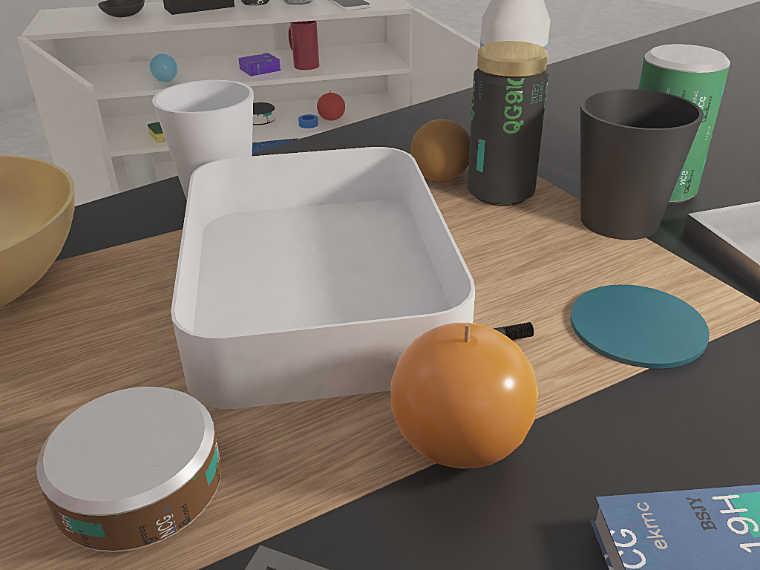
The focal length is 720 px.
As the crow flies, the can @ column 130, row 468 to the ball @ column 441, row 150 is 39.9 cm.
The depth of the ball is 63.4 cm.
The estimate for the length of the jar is 13.6 cm.
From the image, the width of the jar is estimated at 5.8 cm.
